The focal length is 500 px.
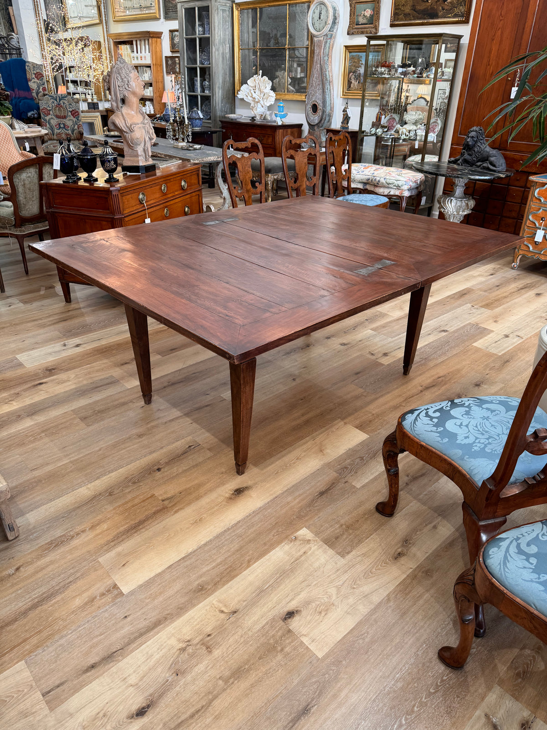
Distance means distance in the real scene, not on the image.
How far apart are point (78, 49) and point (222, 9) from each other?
3.75 meters

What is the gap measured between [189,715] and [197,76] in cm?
745

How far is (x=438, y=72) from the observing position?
4277 mm

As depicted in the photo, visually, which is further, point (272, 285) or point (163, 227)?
point (163, 227)

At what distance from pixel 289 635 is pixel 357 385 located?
4.49ft

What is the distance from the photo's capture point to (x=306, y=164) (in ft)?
11.0

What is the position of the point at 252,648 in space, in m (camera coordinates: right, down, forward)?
(-0.06, 0.75, 1.34)

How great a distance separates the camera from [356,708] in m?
1.22

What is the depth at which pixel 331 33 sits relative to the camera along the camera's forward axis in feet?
17.5

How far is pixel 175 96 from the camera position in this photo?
15.9 feet

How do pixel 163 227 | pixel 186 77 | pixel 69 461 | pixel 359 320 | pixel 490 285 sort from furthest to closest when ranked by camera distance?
pixel 186 77, pixel 490 285, pixel 359 320, pixel 163 227, pixel 69 461

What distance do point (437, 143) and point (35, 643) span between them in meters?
4.89

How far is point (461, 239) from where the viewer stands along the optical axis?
2254 mm

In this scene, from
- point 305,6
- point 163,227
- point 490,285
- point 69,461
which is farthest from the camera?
point 305,6

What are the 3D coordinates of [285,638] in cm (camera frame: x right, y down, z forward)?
(3, 74, 137)

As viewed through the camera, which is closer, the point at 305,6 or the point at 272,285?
the point at 272,285

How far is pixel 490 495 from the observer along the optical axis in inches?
46.8

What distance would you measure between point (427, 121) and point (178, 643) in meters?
4.56

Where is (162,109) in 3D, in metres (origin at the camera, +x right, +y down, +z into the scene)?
(-1.71, -3.92, 7.75)

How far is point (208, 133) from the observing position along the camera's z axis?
675cm

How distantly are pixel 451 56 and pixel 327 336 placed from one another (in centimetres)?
310

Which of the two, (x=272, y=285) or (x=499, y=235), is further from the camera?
(x=499, y=235)

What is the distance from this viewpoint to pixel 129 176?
10.5 ft
